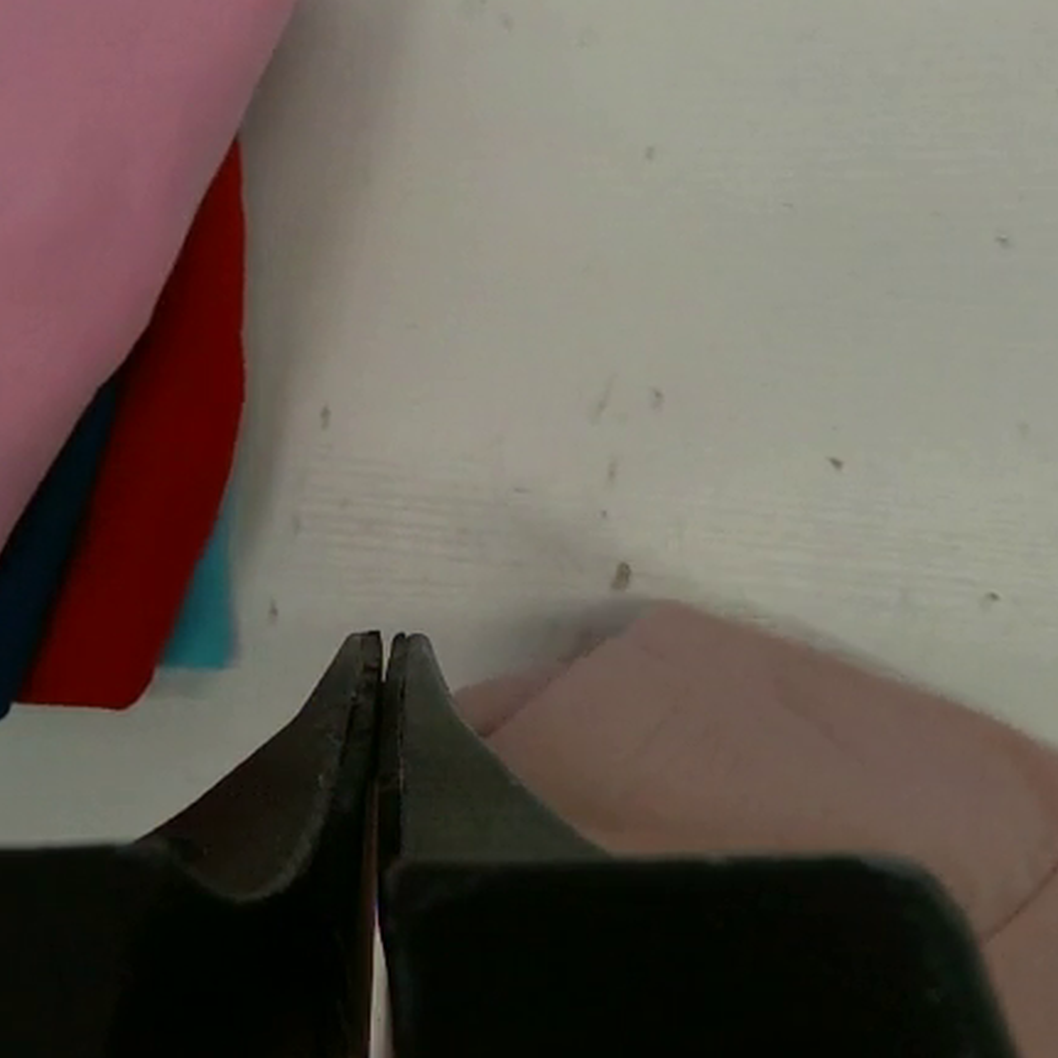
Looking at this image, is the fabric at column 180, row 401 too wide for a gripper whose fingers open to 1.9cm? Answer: yes
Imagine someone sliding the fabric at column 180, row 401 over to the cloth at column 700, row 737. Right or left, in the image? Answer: right
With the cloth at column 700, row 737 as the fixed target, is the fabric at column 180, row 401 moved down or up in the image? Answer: down
